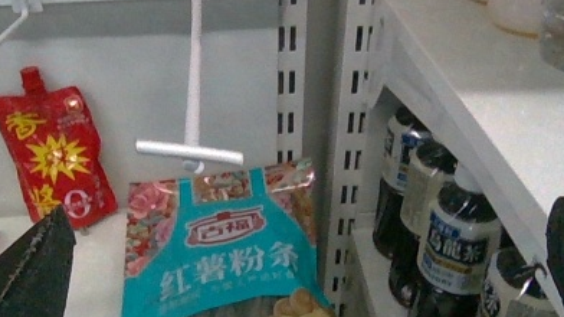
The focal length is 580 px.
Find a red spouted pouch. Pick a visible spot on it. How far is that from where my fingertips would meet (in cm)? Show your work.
Where the fingertips would meet: pixel (307, 237), depth ≈ 10.0 cm
Red spouted pouch: pixel (48, 128), depth ≈ 56.0 cm
Ahead = object depth - fingertip depth = 56.0 - 10.0 = 46.0 cm
Right of the fingertips ≈ -21.0 cm
Down from the fingertips ≈ -0.1 cm
Straight-line distance = √(ahead² + right² + down²) = √(46.0² + (-21.0)² + (-0.1)²) = 50.6 cm
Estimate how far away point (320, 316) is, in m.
0.450
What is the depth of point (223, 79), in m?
0.575
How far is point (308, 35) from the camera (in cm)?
58.4
